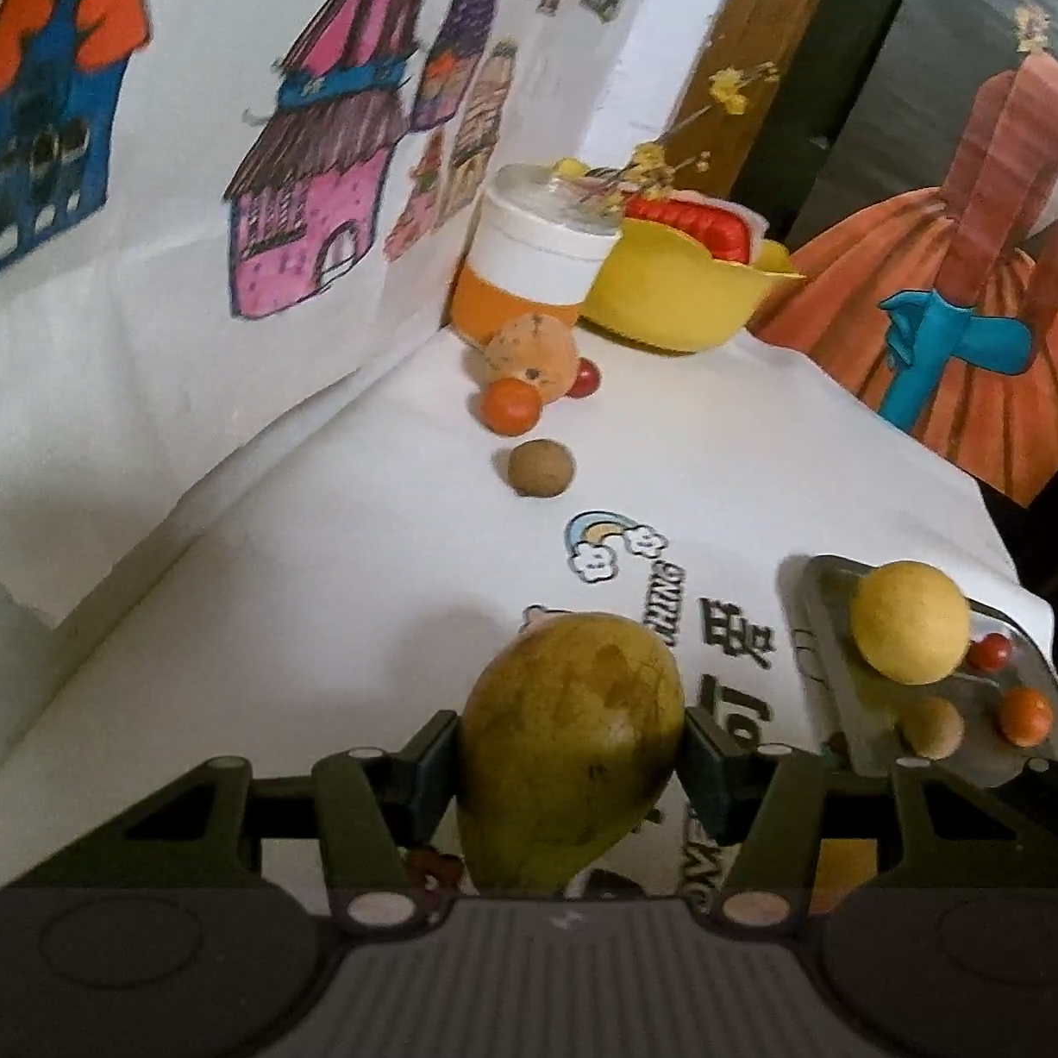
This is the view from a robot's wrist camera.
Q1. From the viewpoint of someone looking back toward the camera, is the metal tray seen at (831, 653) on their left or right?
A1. left

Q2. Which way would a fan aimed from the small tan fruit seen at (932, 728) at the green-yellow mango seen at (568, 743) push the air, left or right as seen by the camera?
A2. left

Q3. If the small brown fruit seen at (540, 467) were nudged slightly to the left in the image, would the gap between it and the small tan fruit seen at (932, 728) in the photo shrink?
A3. no

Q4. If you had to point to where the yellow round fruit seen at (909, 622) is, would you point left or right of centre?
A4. right

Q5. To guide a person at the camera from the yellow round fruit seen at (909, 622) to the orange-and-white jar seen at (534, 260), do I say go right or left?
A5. left

